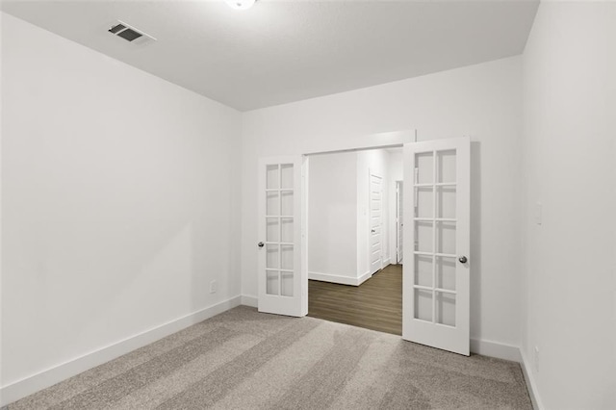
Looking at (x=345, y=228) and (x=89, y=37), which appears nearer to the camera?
(x=89, y=37)

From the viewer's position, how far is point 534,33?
2.21 meters

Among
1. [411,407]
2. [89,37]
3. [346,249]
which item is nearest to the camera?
[411,407]

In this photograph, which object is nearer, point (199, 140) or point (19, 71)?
point (19, 71)

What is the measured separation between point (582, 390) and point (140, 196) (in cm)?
343

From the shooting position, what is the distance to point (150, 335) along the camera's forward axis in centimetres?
310

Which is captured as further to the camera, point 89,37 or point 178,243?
point 178,243

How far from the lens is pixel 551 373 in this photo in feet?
5.67

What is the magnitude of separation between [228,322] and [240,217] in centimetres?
140

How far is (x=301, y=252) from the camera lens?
3875mm

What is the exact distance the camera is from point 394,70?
9.98ft

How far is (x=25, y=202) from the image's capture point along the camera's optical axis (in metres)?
2.26

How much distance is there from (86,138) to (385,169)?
5963 millimetres

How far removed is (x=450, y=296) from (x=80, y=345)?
3299 mm

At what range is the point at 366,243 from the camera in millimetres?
5914

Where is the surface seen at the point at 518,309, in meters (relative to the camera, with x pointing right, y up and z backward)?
(1.85, -0.92, -2.71)

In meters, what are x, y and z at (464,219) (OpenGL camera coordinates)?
(1.43, -0.14, -2.81)

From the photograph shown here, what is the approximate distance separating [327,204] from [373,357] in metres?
3.34

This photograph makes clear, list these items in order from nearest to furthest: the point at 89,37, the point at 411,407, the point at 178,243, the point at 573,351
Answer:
the point at 573,351
the point at 411,407
the point at 89,37
the point at 178,243

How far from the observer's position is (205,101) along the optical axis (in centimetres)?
379

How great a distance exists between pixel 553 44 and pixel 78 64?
342 centimetres

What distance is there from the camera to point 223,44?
8.44ft

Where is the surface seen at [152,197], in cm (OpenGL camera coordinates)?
(-160, 7, -317)
